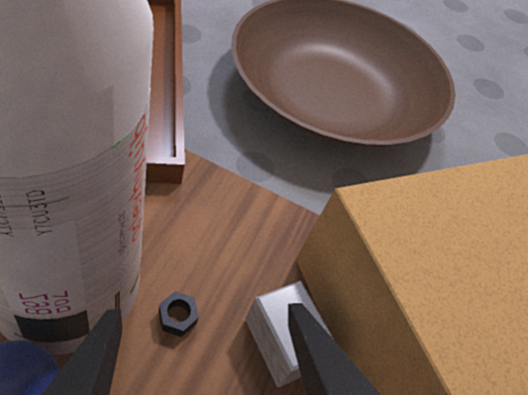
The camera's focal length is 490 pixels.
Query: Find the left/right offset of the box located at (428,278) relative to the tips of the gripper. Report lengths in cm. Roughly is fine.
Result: My estimate is 8 centimeters right.
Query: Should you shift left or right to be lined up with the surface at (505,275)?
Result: Right, that's it.
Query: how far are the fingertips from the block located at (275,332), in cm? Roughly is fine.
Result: Roughly 4 centimeters.
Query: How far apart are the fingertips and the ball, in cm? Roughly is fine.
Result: 7 centimeters in a straight line.
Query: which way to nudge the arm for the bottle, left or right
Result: I'm going with left.
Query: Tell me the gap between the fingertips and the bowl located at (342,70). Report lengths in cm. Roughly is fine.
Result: About 23 centimeters from the bowl.
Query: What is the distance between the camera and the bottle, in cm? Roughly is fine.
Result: Estimated at 10 centimeters.
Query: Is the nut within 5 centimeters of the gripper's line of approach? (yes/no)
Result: yes
